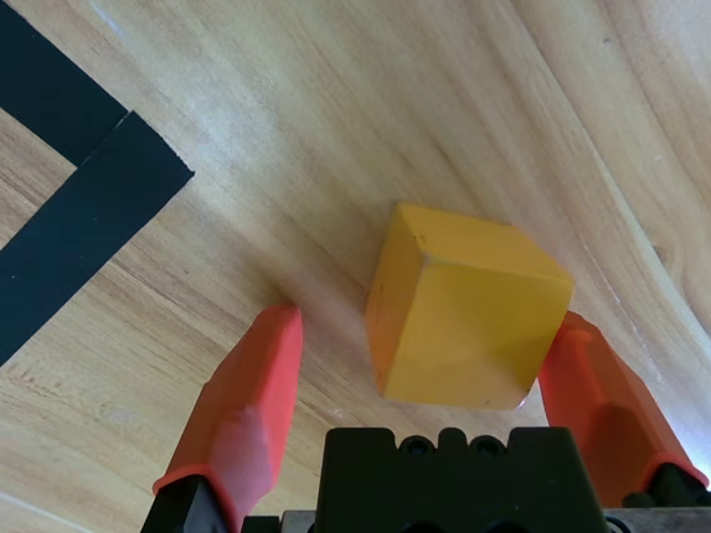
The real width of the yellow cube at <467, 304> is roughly 5.2 centimeters.
